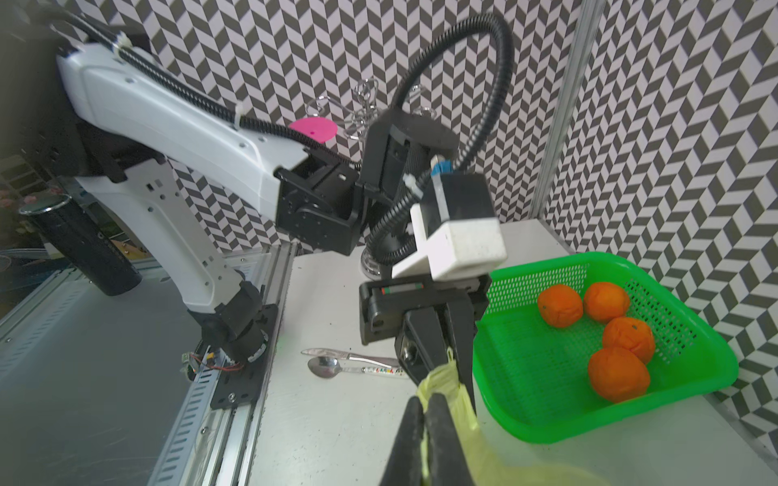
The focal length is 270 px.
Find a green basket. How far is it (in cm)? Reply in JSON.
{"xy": [531, 358], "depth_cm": 49.8}
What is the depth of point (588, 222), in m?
0.653
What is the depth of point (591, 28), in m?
0.570
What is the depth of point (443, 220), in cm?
12.3
